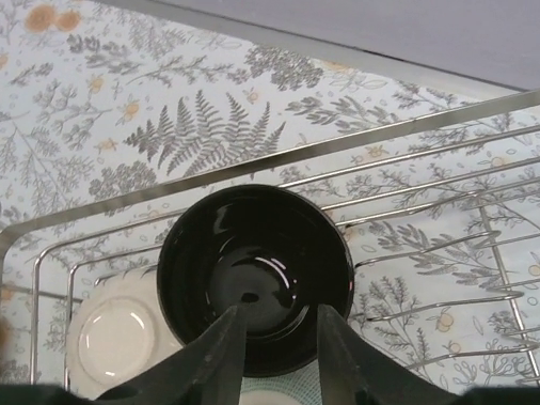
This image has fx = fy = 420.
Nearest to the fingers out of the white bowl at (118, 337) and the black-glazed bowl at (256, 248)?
the black-glazed bowl
